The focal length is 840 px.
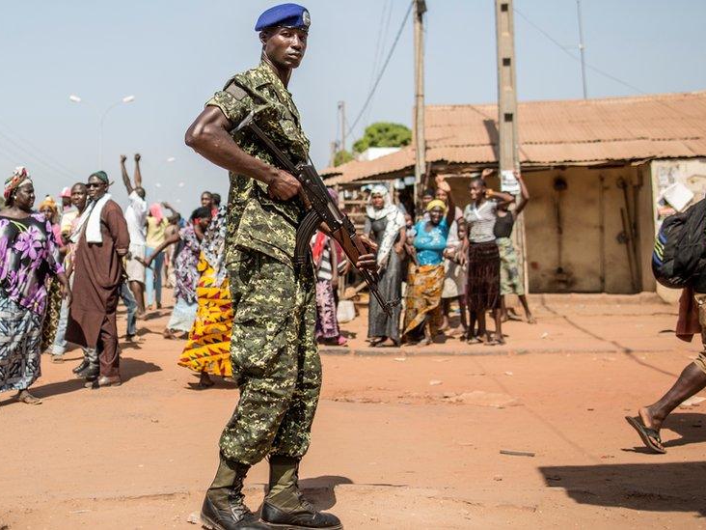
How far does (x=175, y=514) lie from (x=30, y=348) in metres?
3.83

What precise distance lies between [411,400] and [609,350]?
3587mm

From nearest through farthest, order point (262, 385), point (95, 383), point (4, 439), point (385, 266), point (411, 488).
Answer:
point (262, 385)
point (411, 488)
point (4, 439)
point (95, 383)
point (385, 266)

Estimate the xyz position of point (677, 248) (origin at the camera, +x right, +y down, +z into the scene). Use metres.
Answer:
(2.07, -0.10, 5.43)

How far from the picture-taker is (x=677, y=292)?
1485 centimetres

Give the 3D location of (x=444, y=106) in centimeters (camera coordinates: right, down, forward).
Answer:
(211, -366, 1958)

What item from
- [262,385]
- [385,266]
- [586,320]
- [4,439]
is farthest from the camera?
[586,320]

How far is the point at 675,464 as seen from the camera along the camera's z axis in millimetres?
4989

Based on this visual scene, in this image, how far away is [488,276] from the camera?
1061cm

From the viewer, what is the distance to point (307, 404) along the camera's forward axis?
3758 millimetres

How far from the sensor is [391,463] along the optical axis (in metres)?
5.04

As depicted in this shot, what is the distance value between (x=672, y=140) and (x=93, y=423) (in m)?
13.1

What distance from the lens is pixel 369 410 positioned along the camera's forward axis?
683 centimetres

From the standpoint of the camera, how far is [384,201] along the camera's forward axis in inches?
422

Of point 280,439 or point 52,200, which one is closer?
point 280,439

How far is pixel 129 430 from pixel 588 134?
13.2 metres

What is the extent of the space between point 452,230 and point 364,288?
5.61 metres

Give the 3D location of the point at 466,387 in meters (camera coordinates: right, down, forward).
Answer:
(1.07, 1.16, 8.00)

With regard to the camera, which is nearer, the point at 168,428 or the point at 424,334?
the point at 168,428

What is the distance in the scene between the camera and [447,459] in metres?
5.18

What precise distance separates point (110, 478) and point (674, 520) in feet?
9.65

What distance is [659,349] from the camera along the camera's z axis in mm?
9817
